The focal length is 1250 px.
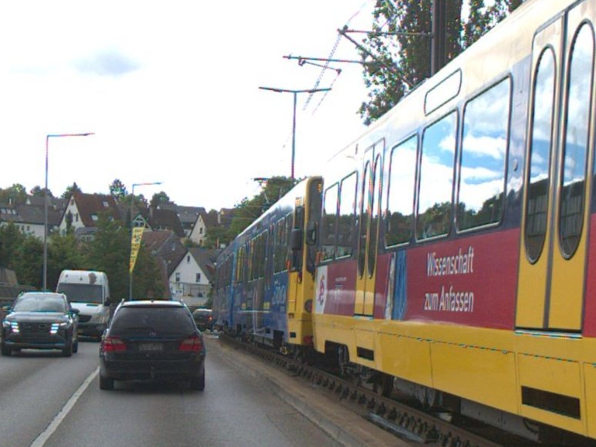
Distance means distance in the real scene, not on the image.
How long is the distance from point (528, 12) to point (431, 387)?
400 cm

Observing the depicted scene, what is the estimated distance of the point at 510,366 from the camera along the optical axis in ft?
30.8

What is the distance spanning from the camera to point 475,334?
10.4 m

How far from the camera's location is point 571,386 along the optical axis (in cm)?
809

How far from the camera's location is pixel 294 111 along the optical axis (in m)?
52.8

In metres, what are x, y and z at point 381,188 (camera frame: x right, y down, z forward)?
(1.00, -0.40, 15.31)

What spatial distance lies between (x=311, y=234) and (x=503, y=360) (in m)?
12.2

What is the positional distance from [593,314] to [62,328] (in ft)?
87.9

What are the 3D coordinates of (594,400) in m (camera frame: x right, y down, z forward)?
(1.76, 1.00, 7.58)

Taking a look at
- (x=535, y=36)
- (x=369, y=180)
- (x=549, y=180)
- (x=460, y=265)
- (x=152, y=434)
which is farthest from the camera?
(x=369, y=180)

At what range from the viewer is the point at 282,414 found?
55.7ft

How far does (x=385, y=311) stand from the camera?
1434 centimetres

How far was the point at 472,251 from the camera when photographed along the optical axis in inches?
419

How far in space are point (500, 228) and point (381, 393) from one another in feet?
26.5

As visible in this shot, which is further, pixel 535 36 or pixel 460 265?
pixel 460 265

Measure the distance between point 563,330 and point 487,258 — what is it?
1.91 m

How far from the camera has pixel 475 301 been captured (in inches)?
410

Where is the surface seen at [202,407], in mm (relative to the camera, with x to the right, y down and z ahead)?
(-1395, 2552, 18161)

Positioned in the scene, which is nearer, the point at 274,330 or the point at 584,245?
the point at 584,245

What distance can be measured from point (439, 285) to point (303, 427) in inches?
167

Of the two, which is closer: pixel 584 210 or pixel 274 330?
pixel 584 210

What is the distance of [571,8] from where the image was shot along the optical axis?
28.3ft

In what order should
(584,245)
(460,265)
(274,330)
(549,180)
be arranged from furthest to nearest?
(274,330), (460,265), (549,180), (584,245)
